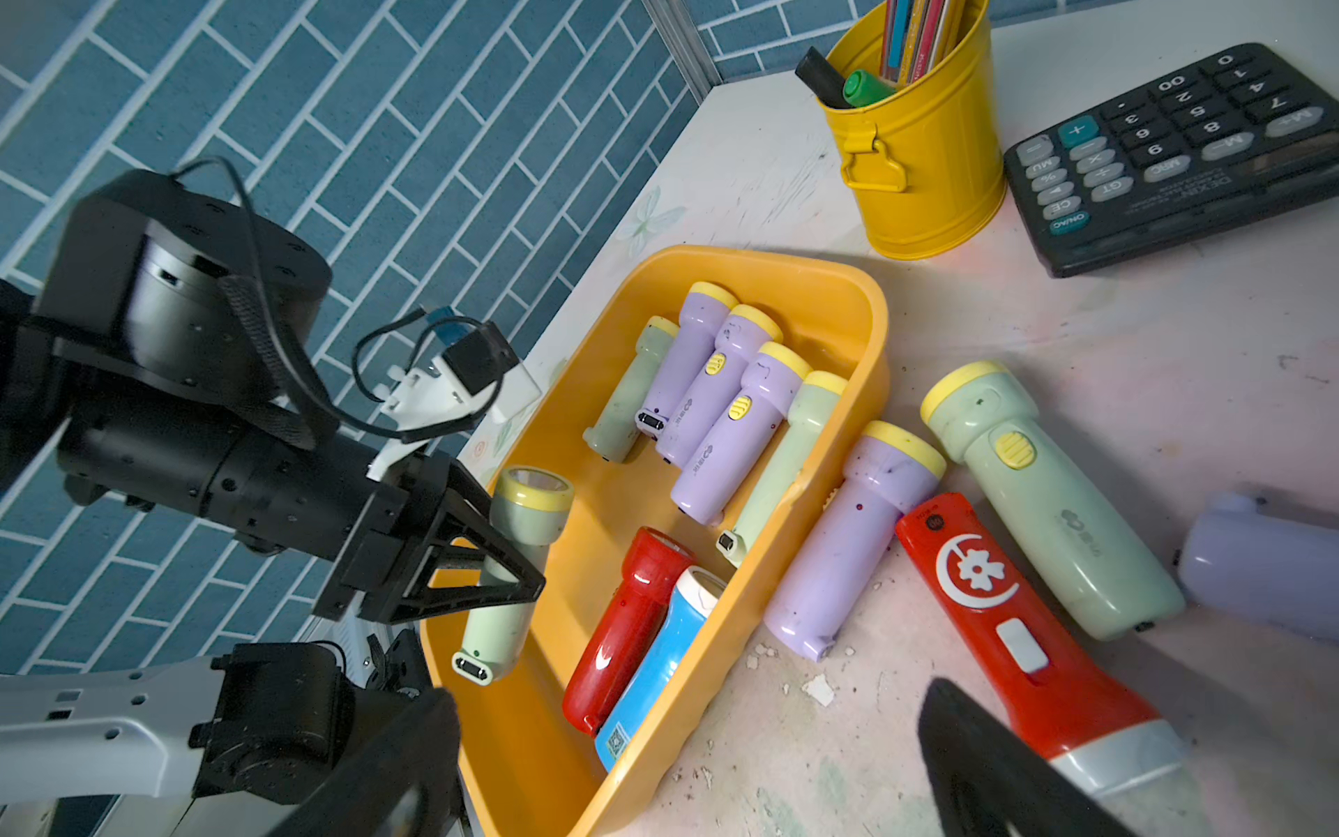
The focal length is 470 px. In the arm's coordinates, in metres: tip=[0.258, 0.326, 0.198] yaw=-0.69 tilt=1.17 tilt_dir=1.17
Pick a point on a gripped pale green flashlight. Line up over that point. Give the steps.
Gripped pale green flashlight: pixel (495, 629)
Where the gripper would land: (899, 757)
Offset right in the picture ≈ -0.175 m
Offset up in the picture ≈ 0.054 m
Picture right, in the arm's axes = (cos(yaw), sin(yaw)) = (cos(-0.69), sin(-0.69)) = (0.771, -0.637)
Picture up, in the arm's axes = (-sin(yaw), cos(yaw)) = (0.637, 0.771)
Move = offset right × picture right + offset up × picture up = -0.175 × (0.771, -0.637) + 0.054 × (0.637, 0.771) = (-0.101, 0.153) m
Goal = tip + move = (0.258, 0.326) + (-0.101, 0.153) = (0.157, 0.479) m
Distance to move = √((-0.101)² + 0.153²) = 0.183 m
Lined up before moving (within 0.02 m)? 0.183 ≥ 0.02, so no
